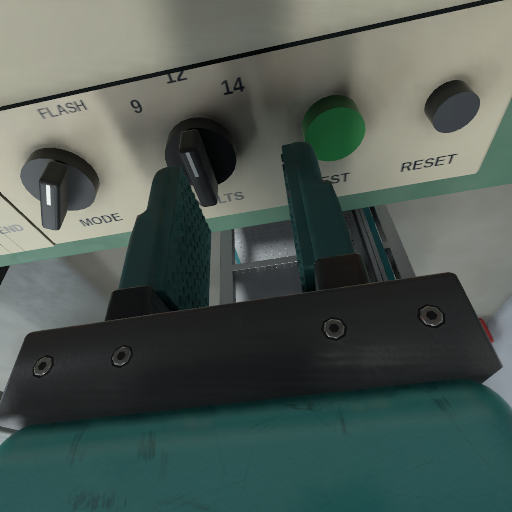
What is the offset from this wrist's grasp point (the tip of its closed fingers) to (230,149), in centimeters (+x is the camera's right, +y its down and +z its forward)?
(-0.6, -2.3, 1.7)

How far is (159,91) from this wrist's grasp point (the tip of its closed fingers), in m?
0.054

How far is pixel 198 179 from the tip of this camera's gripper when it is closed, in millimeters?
23

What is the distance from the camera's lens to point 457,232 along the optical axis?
1510mm

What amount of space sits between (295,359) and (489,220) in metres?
1.740

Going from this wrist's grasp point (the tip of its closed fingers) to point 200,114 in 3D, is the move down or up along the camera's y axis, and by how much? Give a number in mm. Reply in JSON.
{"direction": "up", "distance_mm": 37}

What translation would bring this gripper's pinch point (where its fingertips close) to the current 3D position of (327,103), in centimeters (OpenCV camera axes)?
(3.5, -3.9, 0.6)

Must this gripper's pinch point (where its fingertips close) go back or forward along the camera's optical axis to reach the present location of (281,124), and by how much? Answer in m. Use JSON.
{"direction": "forward", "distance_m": 0.018}

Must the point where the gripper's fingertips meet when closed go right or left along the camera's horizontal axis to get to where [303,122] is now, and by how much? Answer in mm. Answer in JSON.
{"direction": "right", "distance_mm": 26}

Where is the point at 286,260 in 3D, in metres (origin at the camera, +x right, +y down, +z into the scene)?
(0.089, 0.013, 0.960)

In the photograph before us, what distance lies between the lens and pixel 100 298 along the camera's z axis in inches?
70.66

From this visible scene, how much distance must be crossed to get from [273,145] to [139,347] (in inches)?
4.63

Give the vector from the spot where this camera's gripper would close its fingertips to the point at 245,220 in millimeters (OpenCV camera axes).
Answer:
(-3, -5, 142)

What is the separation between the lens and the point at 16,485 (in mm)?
56

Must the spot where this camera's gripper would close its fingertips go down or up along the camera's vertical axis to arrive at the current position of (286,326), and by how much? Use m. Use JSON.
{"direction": "down", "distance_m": 0.038}

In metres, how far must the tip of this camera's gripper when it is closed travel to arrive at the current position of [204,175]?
0.021

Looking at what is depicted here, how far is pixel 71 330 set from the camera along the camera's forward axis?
0.074m

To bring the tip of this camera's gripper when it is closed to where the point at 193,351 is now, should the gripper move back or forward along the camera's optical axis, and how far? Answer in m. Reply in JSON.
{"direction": "back", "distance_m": 0.064}

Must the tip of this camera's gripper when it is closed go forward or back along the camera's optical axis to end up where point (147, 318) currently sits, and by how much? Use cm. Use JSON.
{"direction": "back", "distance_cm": 5.7}

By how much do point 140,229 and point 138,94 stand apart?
0.068m
